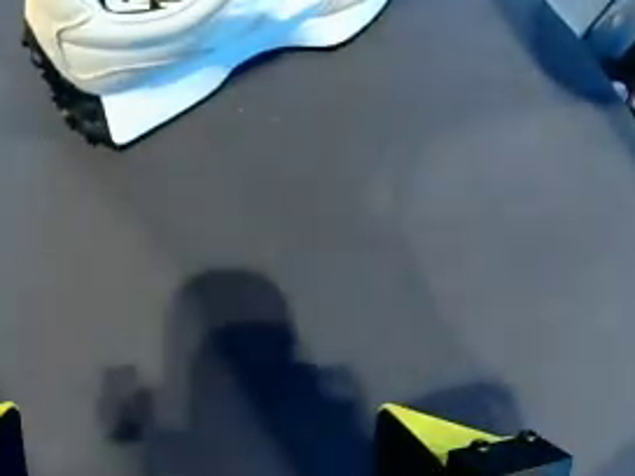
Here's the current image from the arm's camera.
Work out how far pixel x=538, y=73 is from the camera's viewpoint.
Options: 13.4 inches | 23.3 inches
13.4 inches
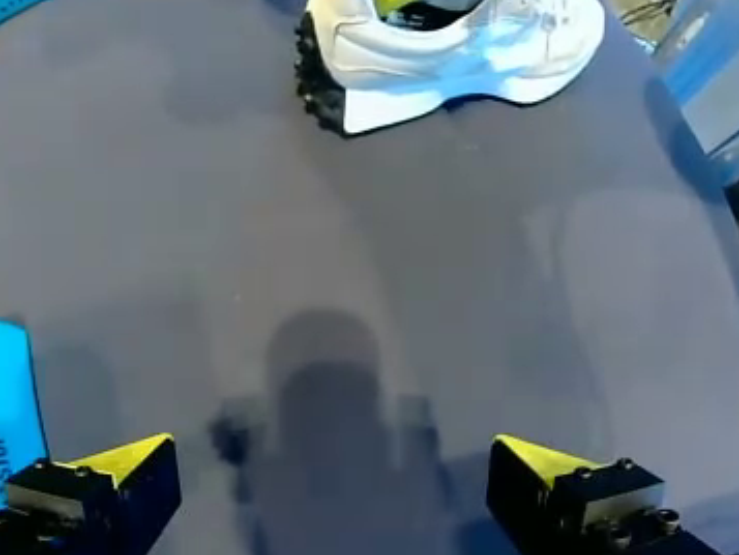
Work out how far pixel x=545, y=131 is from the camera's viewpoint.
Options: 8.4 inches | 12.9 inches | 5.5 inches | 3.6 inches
12.9 inches
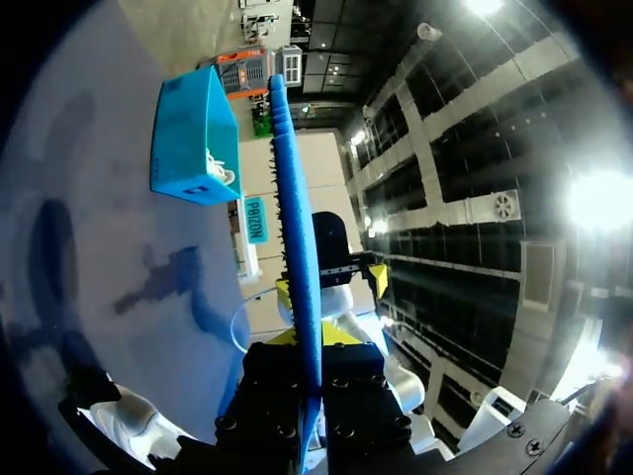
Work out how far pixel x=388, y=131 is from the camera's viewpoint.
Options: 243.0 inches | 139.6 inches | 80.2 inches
243.0 inches
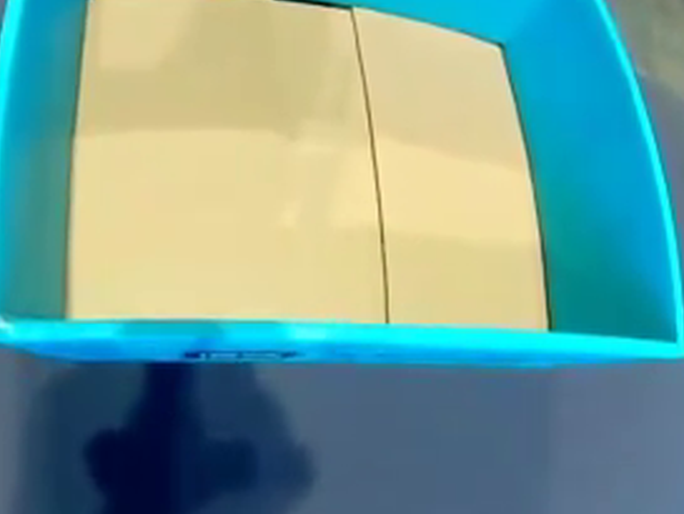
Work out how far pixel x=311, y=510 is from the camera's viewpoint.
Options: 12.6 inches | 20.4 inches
12.6 inches
